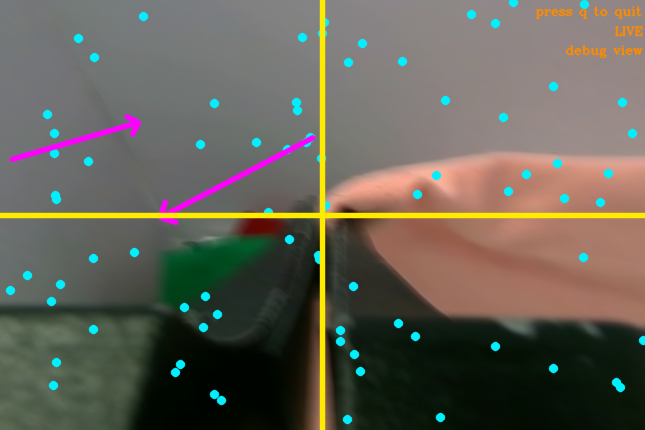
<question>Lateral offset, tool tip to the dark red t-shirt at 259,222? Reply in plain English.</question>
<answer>90mm left, more or less.</answer>
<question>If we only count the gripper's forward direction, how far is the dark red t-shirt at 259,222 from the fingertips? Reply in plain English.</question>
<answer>225mm more.</answer>
